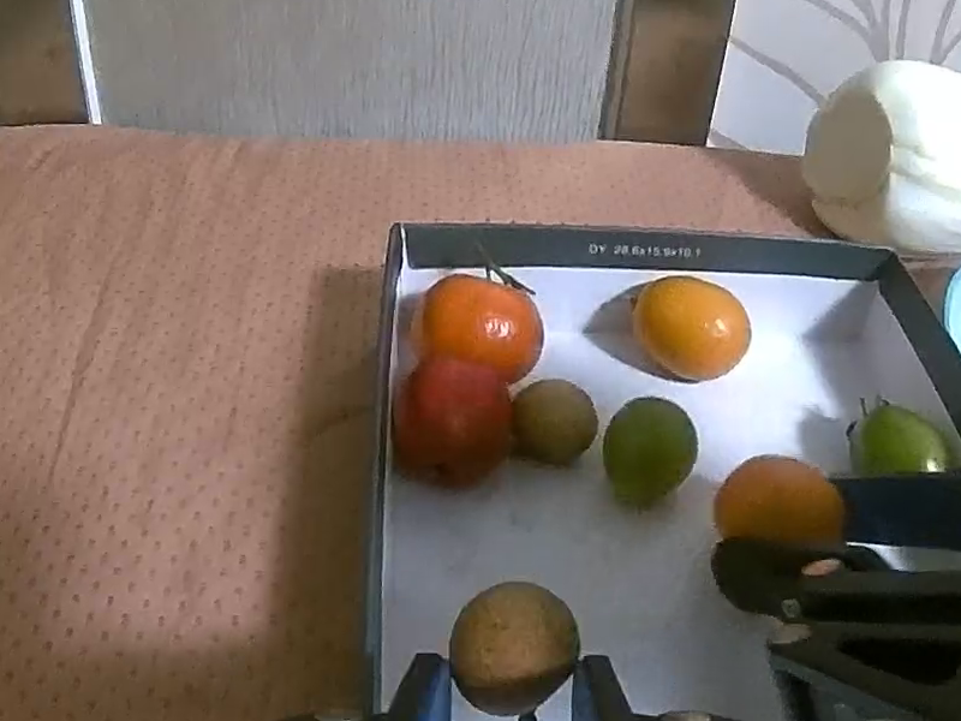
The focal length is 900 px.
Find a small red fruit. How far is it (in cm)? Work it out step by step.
Position in the image: (451, 405)
Edge pixels: (452, 358), (452, 487)
Span in pixels = 487 − 358 = 129 px
Actual span ≈ 3.3 cm
Distance = focal length × actual span ÷ span in pixels = 900 × 3.3 ÷ 129 = 23.0 cm
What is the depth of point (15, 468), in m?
0.238
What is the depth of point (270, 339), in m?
0.283
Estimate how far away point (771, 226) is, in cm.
35.6
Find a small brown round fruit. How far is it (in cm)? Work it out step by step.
Position in the image: (517, 638)
Edge pixels: (472, 705), (550, 592)
Span in pixels = √((550 − 472)² + (705 − 592)²) = 137 px
Actual span ≈ 2.3 cm
Distance = focal length × actual span ÷ span in pixels = 900 × 2.3 ÷ 137 = 15.1 cm
